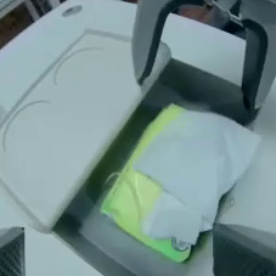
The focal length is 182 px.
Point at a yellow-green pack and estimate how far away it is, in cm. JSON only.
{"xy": [139, 201], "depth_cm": 14.9}
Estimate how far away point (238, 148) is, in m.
0.146
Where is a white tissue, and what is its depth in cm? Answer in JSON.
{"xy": [207, 171], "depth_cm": 13.5}
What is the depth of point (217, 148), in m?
0.142
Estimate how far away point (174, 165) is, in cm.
14.4
